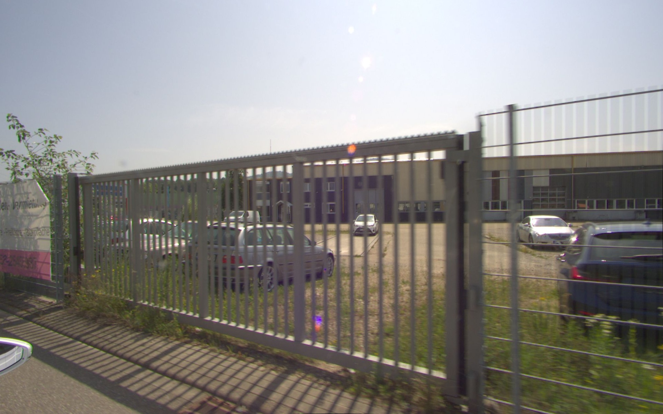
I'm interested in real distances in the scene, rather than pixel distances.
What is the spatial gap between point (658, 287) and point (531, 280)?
570 centimetres

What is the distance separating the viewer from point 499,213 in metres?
2.15

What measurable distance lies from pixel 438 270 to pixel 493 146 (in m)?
9.36

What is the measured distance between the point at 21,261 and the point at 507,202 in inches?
332

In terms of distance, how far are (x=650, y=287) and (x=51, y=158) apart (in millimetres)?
10143

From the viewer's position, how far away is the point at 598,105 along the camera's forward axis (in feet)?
6.23

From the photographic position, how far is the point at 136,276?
4876mm

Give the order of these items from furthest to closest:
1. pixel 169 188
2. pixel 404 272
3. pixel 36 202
1. pixel 404 272
2. pixel 36 202
3. pixel 169 188

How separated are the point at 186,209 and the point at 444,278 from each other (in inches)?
276

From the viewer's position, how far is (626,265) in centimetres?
355

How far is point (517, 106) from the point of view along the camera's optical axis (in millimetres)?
2061

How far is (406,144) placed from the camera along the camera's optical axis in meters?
2.77

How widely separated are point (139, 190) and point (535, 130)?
4983 millimetres

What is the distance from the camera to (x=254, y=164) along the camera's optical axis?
367 cm

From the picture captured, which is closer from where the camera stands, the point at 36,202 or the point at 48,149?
the point at 36,202

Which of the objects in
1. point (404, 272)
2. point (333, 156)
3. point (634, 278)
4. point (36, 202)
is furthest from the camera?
point (404, 272)

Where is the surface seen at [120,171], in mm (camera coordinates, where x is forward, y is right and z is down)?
(5146, -3211, -609)

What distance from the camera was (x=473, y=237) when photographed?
2.52 metres

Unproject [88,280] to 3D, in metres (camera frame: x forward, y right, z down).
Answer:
(5.44, -3.91, 1.04)

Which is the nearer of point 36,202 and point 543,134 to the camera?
point 543,134

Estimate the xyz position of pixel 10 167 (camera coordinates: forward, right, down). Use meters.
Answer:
(6.66, -6.31, -0.87)

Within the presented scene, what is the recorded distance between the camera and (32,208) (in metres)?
6.19

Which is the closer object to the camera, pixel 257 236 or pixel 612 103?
pixel 612 103
